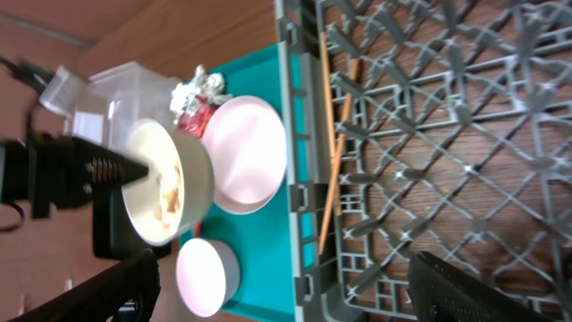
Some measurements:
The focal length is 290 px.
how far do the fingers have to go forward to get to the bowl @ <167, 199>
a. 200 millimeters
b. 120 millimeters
a
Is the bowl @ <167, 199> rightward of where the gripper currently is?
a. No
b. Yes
a
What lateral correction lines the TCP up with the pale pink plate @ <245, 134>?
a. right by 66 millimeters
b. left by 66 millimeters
b
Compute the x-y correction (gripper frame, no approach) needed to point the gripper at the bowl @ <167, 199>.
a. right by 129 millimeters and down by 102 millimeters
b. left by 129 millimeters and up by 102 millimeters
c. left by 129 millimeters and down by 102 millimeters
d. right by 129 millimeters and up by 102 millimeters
c
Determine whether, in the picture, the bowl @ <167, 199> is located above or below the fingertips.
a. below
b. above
b
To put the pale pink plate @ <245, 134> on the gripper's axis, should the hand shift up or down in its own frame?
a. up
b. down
b
